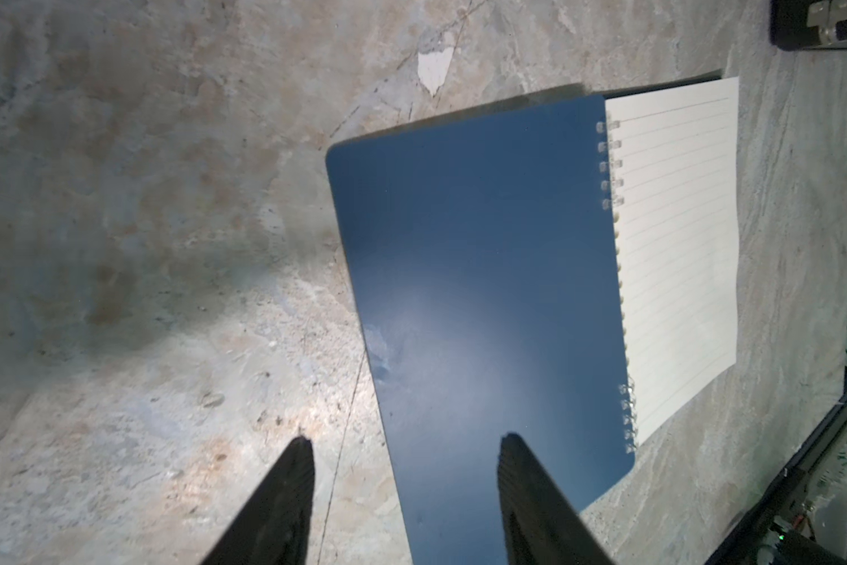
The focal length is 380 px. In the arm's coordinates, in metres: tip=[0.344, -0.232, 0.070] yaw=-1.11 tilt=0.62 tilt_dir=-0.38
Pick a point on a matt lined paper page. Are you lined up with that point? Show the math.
Matt lined paper page: at (686, 239)
Where the gripper would land if lowered straight down: (333, 358)
Gap right in the image ≈ 0.252 m
Gap up in the image ≈ 0.033 m
Image right, in the arm's axes = (cos(yaw), sin(yaw)) = (cos(-1.11), sin(-1.11)) = (0.445, -0.896)
Image up, in the arm's axes = (-sin(yaw), cos(yaw)) = (0.896, 0.445)
Move = gap right × image right + gap up × image up = 0.252 × (0.445, -0.896) + 0.033 × (0.896, 0.445) = (0.142, -0.211) m
Target = tip + move = (0.344, -0.232) + (0.142, -0.211) = (0.486, -0.443) m
Distance to move = √(0.142² + (-0.211)²) = 0.254 m
Lined up (within 0.02 m)? 0.254 ≥ 0.02, so no
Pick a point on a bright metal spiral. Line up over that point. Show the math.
Bright metal spiral: at (608, 164)
Where the gripper would land if lowered straight down: (333, 358)
Gap right in the image ≈ 0.160 m
Gap up in the image ≈ 0.077 m
Image right, in the arm's axes = (cos(yaw), sin(yaw)) = (cos(-1.11), sin(-1.11)) = (0.445, -0.896)
Image up, in the arm's axes = (-sin(yaw), cos(yaw)) = (0.896, 0.445)
Move = gap right × image right + gap up × image up = 0.160 × (0.445, -0.896) + 0.077 × (0.896, 0.445) = (0.140, -0.109) m
Target = tip + move = (0.344, -0.232) + (0.140, -0.109) = (0.484, -0.341) m
Distance to move = √(0.140² + (-0.109)²) = 0.177 m
Lined up to begin with (within 0.02 m)? 0.177 ≥ 0.02, so no
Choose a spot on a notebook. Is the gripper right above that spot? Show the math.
Notebook: at (516, 286)
Where the gripper would land if lowered straight down: (333, 358)
Gap right in the image ≈ 0.092 m
Gap up in the image ≈ 0.018 m
Image right, in the arm's axes = (cos(yaw), sin(yaw)) = (cos(-1.11), sin(-1.11)) = (0.445, -0.896)
Image up, in the arm's axes = (-sin(yaw), cos(yaw)) = (0.896, 0.445)
Move = gap right × image right + gap up × image up = 0.092 × (0.445, -0.896) + 0.018 × (0.896, 0.445) = (0.057, -0.074) m
Target = tip + move = (0.344, -0.232) + (0.057, -0.074) = (0.401, -0.306) m
Distance to move = √(0.057² + (-0.074)²) = 0.093 m
Lined up (within 0.02 m)? 0.093 ≥ 0.02, so no
